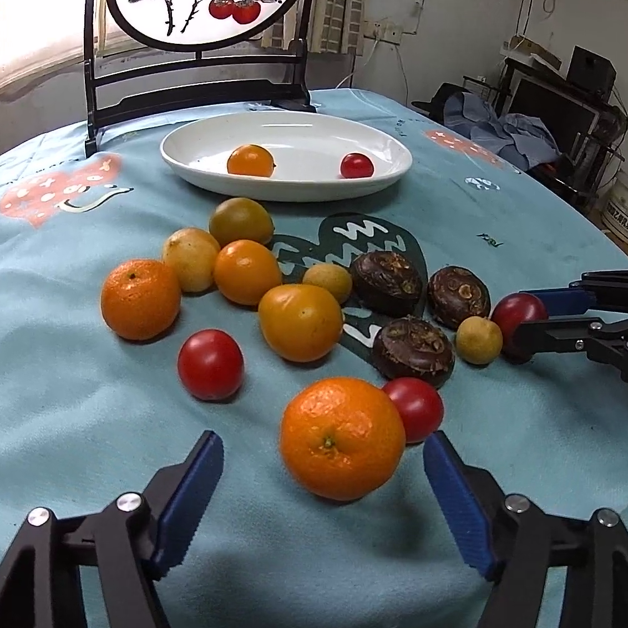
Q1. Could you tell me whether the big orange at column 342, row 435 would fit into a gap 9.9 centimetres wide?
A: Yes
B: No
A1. A: Yes

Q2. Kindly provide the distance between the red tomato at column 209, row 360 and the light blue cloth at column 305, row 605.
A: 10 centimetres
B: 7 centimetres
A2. A: 10 centimetres

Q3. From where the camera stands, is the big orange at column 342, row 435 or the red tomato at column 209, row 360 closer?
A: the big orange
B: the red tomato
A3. A: the big orange

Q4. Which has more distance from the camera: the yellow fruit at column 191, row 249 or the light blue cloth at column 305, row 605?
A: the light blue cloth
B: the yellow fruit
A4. B: the yellow fruit

